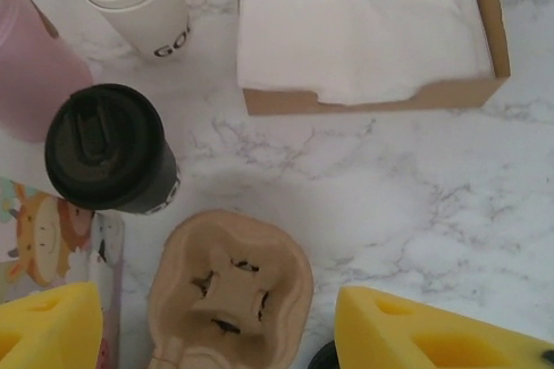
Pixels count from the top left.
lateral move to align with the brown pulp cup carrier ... 0.010 meters right
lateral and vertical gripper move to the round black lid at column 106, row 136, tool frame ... 0.076 meters left; 0.061 meters down
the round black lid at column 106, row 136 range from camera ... 0.301 meters
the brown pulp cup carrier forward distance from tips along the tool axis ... 0.185 meters
